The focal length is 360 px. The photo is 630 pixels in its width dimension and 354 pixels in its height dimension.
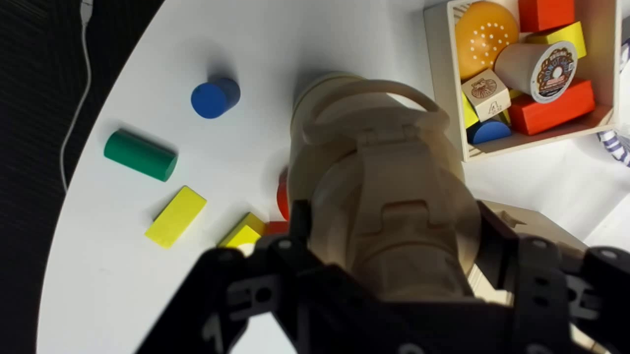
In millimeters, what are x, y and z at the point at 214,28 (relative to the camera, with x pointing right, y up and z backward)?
(-97, 141, -341)

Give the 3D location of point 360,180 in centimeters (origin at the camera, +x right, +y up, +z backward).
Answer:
(1.5, -0.1, -12.8)

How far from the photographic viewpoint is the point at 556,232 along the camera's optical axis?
0.350 meters

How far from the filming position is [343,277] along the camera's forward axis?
9.6 centimetres

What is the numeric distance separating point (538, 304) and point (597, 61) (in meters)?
0.318

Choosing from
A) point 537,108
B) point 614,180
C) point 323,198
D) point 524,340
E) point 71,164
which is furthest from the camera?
point 71,164

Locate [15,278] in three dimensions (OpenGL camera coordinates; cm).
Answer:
(-111.0, -37.0, -133.1)

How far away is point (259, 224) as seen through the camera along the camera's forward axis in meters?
0.403

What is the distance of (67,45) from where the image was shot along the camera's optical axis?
1.066m

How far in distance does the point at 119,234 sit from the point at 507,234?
0.413m

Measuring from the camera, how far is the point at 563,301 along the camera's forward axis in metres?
0.087

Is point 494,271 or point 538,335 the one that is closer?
point 538,335

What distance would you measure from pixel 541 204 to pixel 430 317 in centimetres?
38.2

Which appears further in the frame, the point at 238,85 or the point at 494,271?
the point at 238,85

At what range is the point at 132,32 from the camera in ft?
3.459

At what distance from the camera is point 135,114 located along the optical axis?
36.8cm

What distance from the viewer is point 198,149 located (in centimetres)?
38.1

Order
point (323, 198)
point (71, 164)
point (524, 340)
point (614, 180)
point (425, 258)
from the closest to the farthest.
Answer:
point (524, 340) < point (425, 258) < point (323, 198) < point (614, 180) < point (71, 164)

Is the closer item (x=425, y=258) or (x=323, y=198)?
(x=425, y=258)

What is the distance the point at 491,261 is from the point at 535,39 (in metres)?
0.284

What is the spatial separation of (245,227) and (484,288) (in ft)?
0.782

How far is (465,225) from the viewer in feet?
0.437

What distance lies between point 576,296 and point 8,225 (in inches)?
64.11
